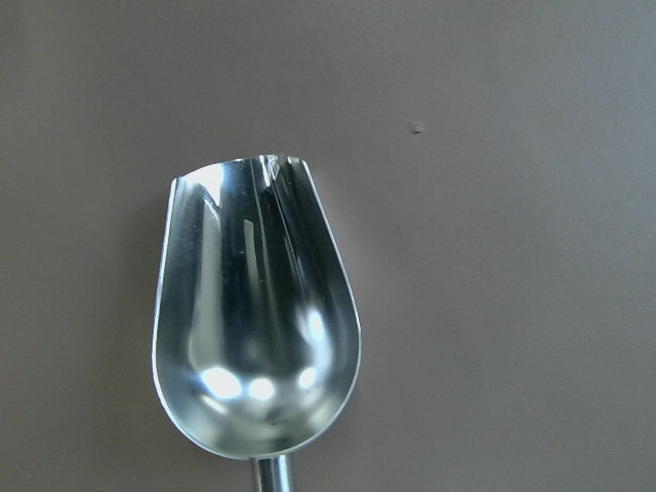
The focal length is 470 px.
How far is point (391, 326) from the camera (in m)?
0.248
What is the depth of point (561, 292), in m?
0.241
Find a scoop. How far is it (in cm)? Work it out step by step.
Location: (256, 338)
Edges: (247, 458), (271, 155)
Span in pixels = √((271 − 247)² + (458 − 155)²) = 304 px
Physical span ≈ 14.7 cm
Distance from the camera = focal length × physical span ÷ span in pixels = 470 × 14.7 ÷ 304 = 22.7 cm
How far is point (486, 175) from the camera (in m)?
0.245
